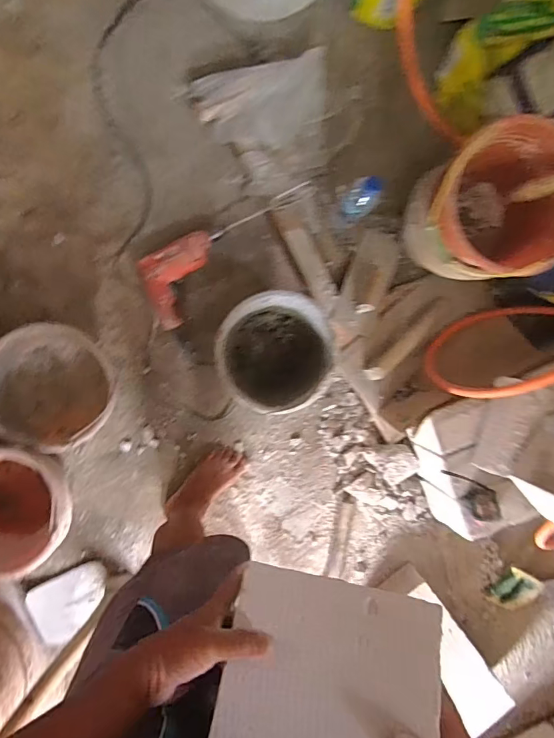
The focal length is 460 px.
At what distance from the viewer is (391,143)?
1245mm

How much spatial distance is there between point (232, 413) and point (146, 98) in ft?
2.503

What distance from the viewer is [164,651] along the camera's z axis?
417 millimetres

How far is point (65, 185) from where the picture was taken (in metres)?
1.031

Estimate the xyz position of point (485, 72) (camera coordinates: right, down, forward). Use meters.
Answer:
(0.499, -0.708, 1.105)

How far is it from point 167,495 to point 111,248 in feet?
1.955

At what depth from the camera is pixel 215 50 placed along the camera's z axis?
3.518ft

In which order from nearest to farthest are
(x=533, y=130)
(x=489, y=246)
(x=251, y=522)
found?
(x=533, y=130)
(x=489, y=246)
(x=251, y=522)

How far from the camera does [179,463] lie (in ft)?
3.642

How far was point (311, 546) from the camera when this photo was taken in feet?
3.893

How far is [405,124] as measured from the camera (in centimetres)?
120.8

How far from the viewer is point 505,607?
125.3 centimetres

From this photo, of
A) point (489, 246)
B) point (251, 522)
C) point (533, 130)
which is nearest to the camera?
point (533, 130)

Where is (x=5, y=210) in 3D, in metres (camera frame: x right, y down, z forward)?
(-0.597, -0.348, 1.004)

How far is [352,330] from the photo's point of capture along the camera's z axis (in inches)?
44.05

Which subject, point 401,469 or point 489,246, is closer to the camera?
point 489,246

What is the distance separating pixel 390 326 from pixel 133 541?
0.820 m

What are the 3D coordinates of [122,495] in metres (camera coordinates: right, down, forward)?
(-0.375, 0.309, 1.107)

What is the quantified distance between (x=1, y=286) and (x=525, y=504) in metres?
1.280

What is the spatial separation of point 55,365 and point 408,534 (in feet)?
3.180

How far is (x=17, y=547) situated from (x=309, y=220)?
3.338 ft

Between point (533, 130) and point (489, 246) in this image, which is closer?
point (533, 130)

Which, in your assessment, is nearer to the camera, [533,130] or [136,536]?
[533,130]
